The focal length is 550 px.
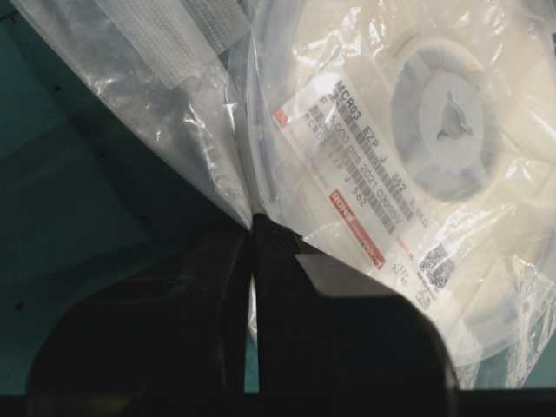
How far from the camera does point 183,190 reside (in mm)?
154

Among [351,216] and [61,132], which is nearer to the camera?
[61,132]

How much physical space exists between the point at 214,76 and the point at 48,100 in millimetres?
54

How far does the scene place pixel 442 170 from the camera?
0.616ft

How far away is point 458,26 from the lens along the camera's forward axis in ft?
0.624

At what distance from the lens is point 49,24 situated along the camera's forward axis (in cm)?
13.5

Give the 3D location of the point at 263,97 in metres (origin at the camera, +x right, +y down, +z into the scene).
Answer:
(-0.001, -0.031, 0.161)

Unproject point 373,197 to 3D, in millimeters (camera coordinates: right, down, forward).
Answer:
(34, -2, 175)

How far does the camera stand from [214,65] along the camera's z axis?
0.157 meters

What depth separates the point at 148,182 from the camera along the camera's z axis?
14.6cm

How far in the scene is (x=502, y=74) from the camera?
0.199 metres

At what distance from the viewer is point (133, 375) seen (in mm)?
60

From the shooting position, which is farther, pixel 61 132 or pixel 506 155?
pixel 506 155

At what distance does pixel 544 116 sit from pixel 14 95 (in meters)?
0.183

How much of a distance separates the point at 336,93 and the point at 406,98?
0.091ft

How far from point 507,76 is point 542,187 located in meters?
0.044

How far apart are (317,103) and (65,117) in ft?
0.252

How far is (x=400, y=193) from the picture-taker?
0.590 ft

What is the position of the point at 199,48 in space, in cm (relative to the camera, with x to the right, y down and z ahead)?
(-1.9, -4.4, 15.6)

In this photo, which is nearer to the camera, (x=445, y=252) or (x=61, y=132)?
(x=61, y=132)
